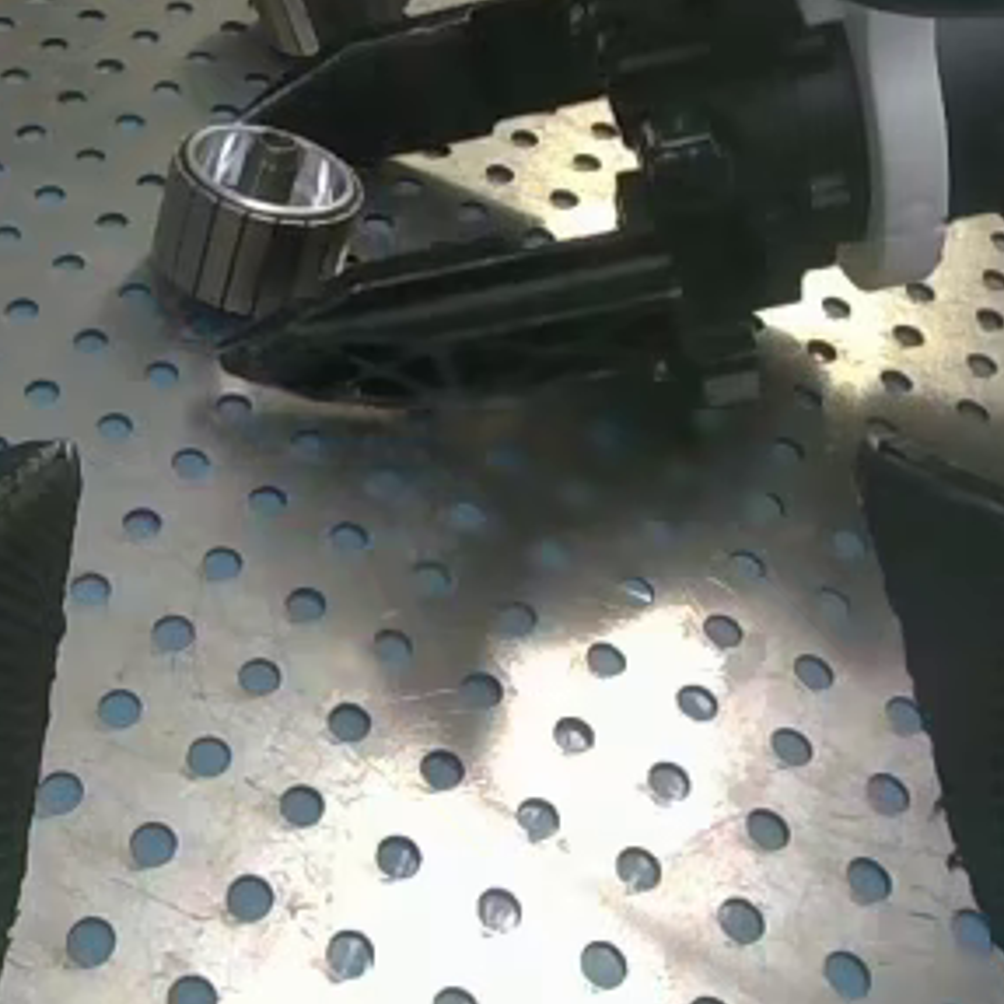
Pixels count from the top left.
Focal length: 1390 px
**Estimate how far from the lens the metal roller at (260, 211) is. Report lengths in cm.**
23.4 cm from the camera.

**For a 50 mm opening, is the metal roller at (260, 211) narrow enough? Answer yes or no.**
Yes.

